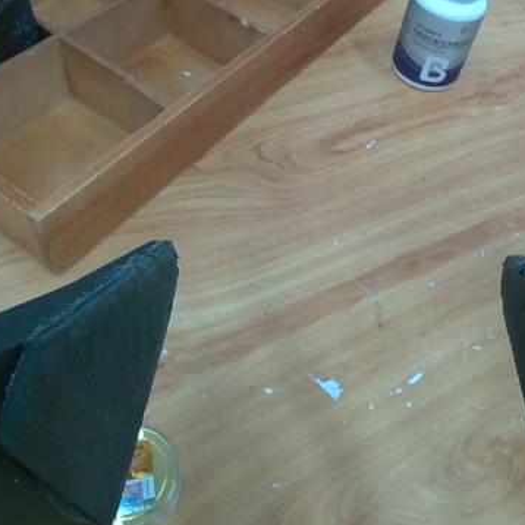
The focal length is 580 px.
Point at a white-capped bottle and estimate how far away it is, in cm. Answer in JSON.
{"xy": [446, 9], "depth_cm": 35.9}
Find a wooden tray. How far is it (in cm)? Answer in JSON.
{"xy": [150, 62], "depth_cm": 37.4}
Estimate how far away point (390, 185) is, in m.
0.349
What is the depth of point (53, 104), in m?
0.332
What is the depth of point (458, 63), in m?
0.397
